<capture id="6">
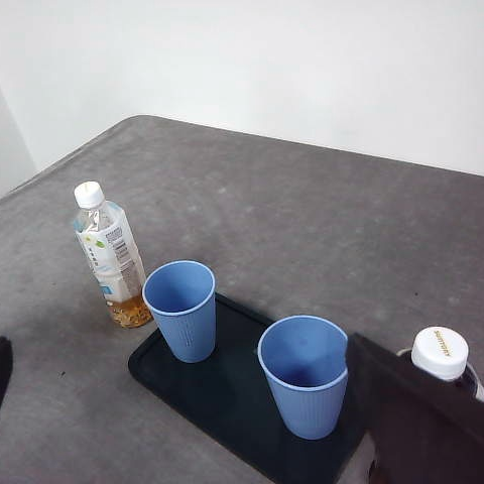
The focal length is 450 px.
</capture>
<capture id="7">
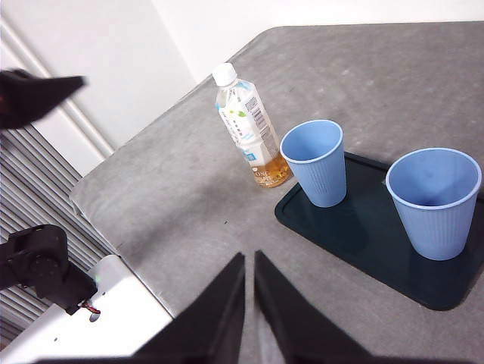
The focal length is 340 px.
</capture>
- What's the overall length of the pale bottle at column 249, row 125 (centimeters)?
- It measures roughly 20.9cm.
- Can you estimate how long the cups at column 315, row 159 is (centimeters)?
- close to 12.2cm
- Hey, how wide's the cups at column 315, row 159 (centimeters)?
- I'd say 7.5cm.
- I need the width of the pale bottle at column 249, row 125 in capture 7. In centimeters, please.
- Approximately 6.3cm.
